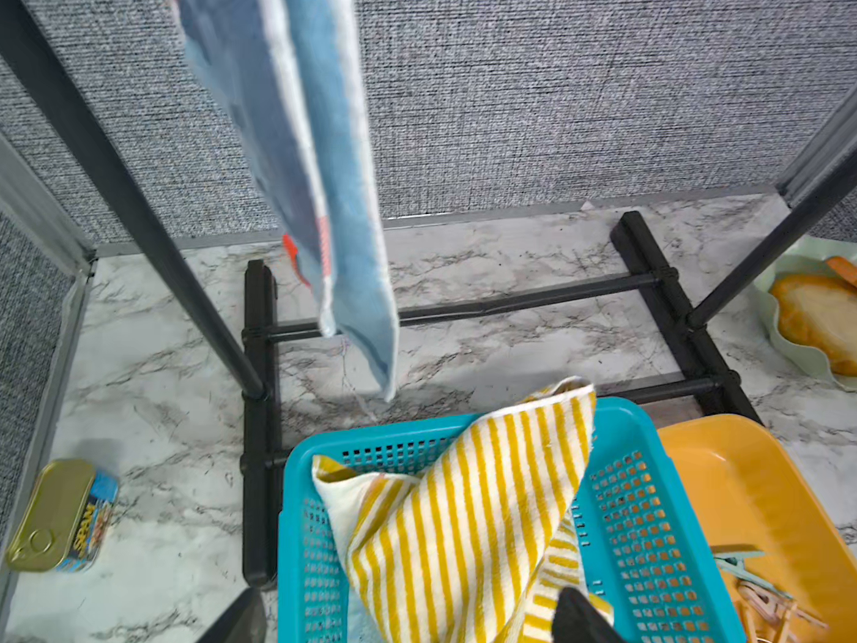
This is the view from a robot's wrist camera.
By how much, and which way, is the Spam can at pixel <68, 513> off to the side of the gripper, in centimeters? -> Close to 31.4cm left.
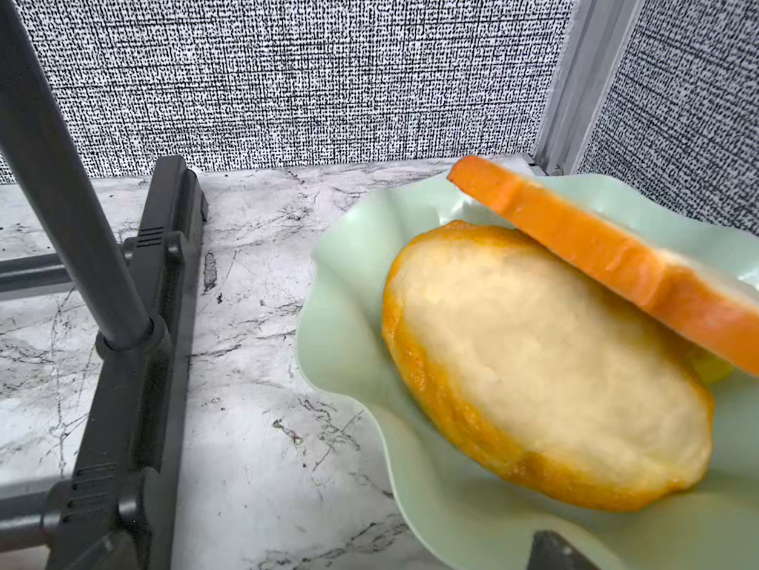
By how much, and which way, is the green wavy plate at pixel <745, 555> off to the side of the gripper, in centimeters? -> Close to 11.7cm right.
